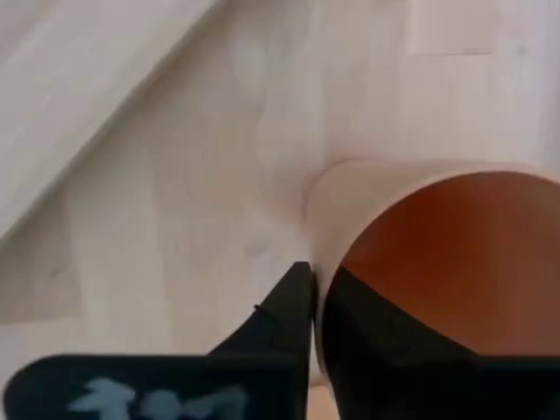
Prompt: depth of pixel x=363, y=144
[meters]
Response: 0.209 m.

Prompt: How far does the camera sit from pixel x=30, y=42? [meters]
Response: 0.141 m.

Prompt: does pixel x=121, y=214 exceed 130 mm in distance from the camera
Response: Yes.

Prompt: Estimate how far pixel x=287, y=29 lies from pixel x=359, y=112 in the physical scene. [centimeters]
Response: 5.7 cm.

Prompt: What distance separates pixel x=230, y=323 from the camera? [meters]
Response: 0.224 m.

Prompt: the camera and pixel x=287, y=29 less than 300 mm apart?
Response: Yes.

